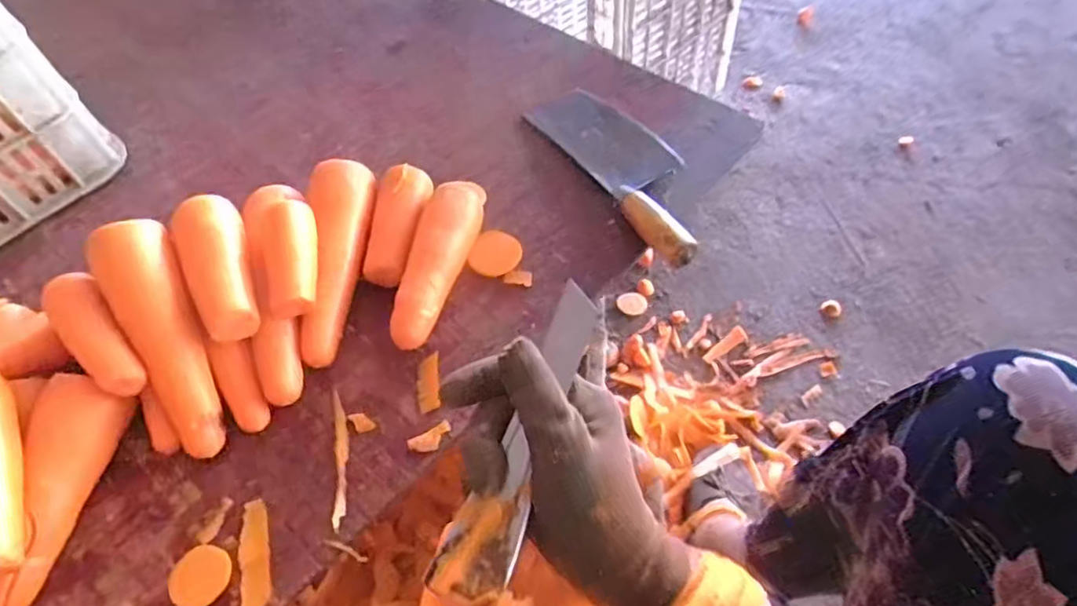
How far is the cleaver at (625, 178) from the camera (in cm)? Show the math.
Opposite edges: (541, 104), (692, 258)
Physical span ≈ 21.6 cm
Span in the image = √((692 - 541)² + (258 - 104)²) = 216 px
Focal length ≈ 620 px
Depth = focal length · physical span / span in the image = 620 · 21.6 / 216 = 62.0 cm
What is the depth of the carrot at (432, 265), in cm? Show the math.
Opposite edges: (474, 182), (397, 346)
Physical span ≈ 16.4 cm
Span in the image = √((474 - 397)² + (346 - 182)²) = 181 px
Depth = focal length · physical span / span in the image = 620 · 16.4 / 181 = 56.2 cm
